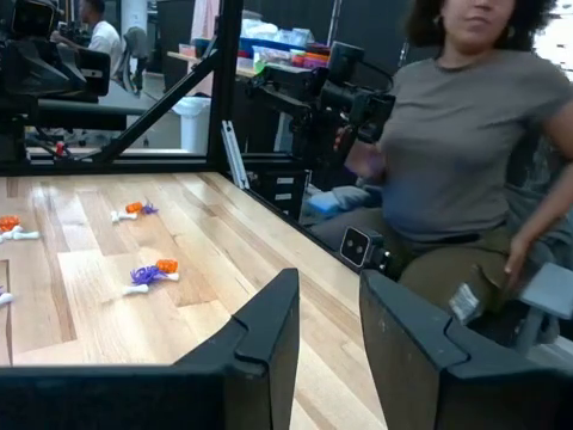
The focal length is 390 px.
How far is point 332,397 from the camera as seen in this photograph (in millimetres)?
301

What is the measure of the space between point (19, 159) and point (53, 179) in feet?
0.200

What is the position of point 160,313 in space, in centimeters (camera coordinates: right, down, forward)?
(-11.8, 9.2, 36.4)

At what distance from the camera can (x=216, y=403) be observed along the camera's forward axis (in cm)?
3.6

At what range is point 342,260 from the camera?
1.680 ft

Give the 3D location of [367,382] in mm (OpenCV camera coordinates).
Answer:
(68, 141, 322)

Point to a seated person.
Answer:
(472, 131)

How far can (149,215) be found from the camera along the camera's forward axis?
1.854ft

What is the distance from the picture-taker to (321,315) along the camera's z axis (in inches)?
15.69

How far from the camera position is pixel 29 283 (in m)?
0.375

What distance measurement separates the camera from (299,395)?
297mm

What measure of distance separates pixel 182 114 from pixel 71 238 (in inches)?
126.66

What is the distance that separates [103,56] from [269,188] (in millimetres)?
438

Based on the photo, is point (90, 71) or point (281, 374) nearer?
point (281, 374)

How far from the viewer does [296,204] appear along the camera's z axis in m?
0.952

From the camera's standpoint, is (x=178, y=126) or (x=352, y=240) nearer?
(x=352, y=240)

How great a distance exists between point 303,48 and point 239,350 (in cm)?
273.8

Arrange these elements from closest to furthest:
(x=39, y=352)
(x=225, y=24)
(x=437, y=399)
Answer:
(x=437, y=399) < (x=39, y=352) < (x=225, y=24)
